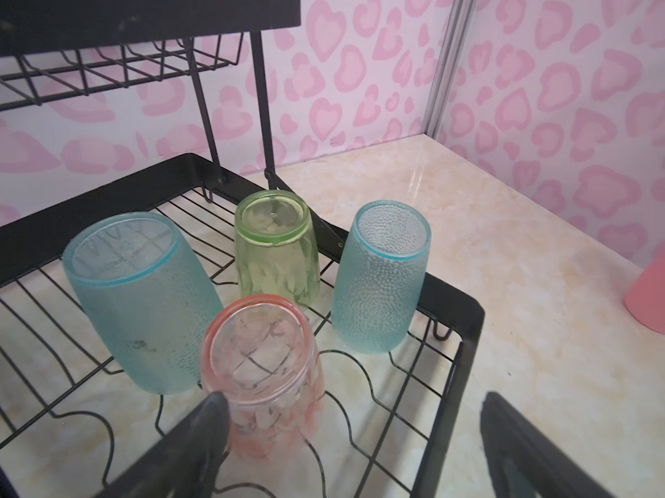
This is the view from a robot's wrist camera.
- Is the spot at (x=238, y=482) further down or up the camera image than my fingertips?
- down
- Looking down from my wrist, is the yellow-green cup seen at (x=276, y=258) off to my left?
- yep
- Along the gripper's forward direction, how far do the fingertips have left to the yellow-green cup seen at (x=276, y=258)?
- 5.3 in
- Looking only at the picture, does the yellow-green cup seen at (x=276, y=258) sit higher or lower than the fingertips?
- higher
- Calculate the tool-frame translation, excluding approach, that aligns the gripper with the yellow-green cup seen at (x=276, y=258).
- left: 2.4 in, down: 0.8 in
